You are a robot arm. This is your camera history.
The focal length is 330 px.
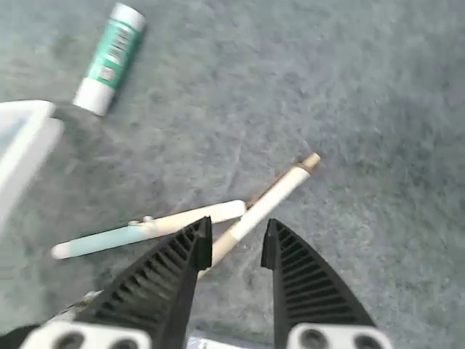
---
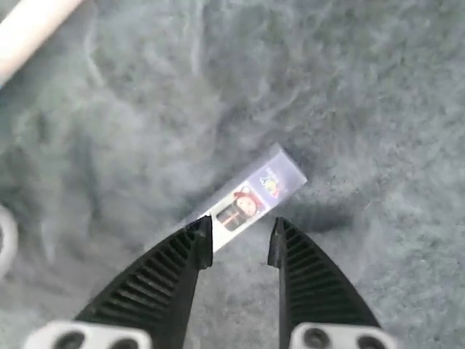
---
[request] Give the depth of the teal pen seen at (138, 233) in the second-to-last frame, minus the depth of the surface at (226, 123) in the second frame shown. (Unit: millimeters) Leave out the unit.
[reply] 98
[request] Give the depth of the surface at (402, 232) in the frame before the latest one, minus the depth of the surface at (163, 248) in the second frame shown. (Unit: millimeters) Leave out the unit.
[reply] 99
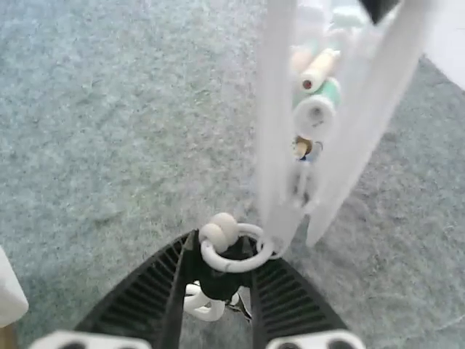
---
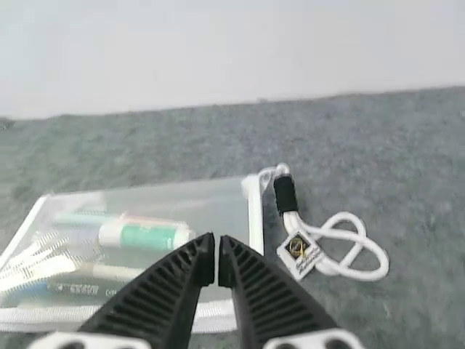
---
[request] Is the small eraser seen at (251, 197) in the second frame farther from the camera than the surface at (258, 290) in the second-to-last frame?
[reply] yes
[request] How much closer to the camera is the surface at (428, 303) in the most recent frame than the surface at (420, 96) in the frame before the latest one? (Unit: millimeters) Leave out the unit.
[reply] 98
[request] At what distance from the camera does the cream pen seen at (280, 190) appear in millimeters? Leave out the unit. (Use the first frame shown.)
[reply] 218
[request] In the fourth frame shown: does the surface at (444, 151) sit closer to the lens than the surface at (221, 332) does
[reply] no
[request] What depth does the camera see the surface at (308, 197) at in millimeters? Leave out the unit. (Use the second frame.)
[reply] 143
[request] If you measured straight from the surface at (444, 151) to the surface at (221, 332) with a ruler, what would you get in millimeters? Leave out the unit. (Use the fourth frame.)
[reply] 288
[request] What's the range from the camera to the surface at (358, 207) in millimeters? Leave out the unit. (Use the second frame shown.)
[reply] 144
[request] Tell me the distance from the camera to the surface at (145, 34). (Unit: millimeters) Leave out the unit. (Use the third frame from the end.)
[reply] 120
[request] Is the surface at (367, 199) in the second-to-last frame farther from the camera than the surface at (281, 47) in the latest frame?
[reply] no
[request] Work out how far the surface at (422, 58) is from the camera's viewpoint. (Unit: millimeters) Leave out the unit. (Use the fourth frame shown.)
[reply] 427
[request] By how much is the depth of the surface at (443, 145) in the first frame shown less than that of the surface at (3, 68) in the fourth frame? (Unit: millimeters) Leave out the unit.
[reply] 272
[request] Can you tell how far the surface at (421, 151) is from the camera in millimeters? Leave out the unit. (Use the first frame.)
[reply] 214
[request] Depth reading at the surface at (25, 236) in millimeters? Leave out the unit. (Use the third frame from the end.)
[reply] 157
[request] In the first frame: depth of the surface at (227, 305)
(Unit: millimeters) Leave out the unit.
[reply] 224
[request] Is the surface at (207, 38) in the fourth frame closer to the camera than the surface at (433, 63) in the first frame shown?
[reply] no
